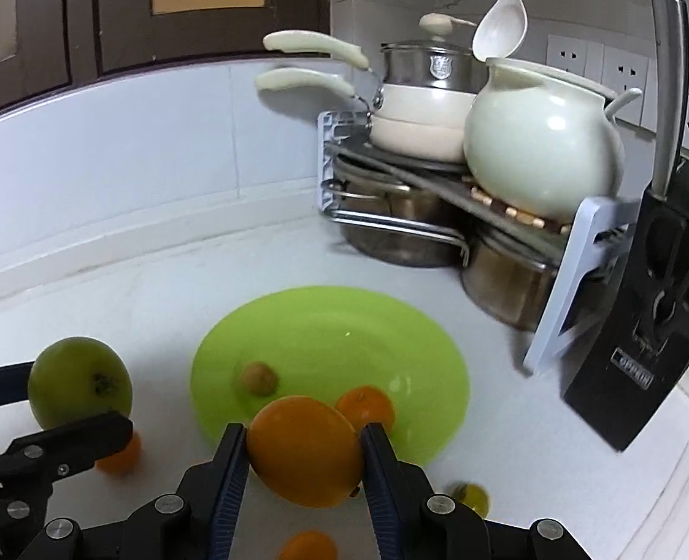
Operator: How far from the camera would you say the point at (x=209, y=364) is?
Robot: I'd say 28.4 centimeters.
Operator: How far back from the lens is the point at (x=592, y=159)?
Robot: Somewhere near 23.7 centimeters.
Operator: Please tell me the depth of the point at (x=89, y=122) as seen from the camera.
Robot: I'd say 36.9 centimeters.
Operator: What is the depth value of the point at (x=113, y=412)?
Robot: I'd estimate 11.9 centimeters.
Operator: the depth at the point at (x=264, y=78)?
Robot: 43.2 centimeters from the camera.
Operator: At what distance from the camera does the point at (x=582, y=308) appear?
Robot: Depth: 36.1 centimeters.
Operator: Give me the range from the camera to the point at (x=362, y=368).
Robot: Estimated at 30.8 centimeters.
